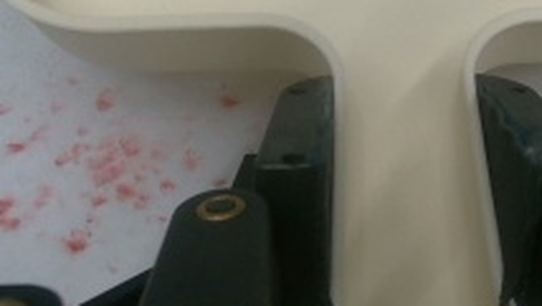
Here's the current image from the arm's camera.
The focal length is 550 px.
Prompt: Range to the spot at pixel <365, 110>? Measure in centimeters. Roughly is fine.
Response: 10 cm

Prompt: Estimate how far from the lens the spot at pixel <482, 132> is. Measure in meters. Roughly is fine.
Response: 0.09 m

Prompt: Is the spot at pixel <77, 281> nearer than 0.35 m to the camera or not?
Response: yes

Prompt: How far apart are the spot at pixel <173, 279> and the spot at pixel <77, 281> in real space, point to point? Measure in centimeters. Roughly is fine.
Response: 8 cm

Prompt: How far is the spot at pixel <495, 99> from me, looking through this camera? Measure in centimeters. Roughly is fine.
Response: 9 cm

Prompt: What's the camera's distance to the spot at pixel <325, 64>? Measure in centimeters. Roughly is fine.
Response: 10 cm

